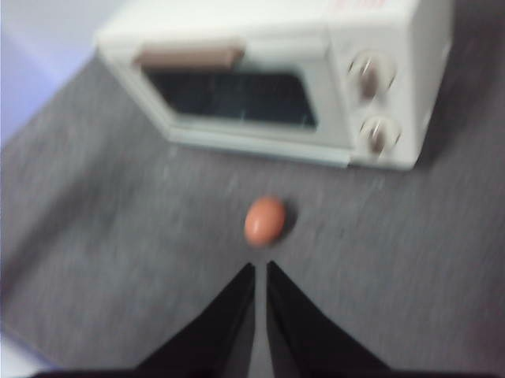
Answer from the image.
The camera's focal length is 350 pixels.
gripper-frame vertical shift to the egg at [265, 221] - 4 inches down
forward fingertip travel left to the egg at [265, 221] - 10 inches
